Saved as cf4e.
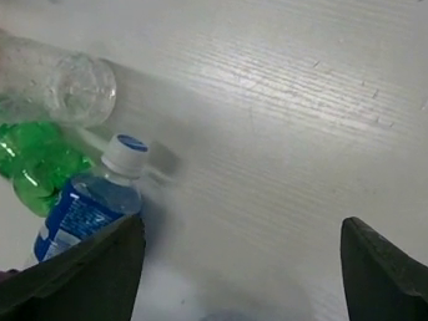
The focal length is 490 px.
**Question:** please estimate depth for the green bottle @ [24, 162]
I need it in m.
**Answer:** 0.407 meters

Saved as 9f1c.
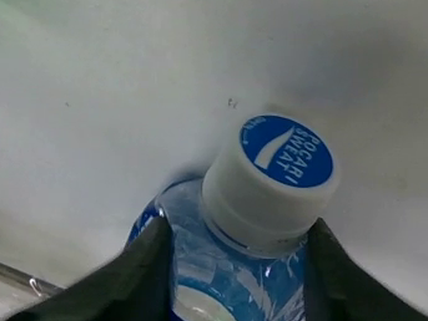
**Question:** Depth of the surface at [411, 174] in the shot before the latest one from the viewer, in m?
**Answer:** 0.299 meters

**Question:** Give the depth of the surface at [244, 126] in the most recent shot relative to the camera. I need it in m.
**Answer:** 0.123 meters

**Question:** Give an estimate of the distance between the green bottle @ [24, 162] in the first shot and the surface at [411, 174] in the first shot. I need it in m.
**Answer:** 0.296 meters

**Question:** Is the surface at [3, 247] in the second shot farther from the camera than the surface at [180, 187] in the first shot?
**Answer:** no

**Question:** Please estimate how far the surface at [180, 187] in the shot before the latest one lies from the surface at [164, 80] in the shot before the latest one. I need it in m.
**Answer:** 0.087 meters

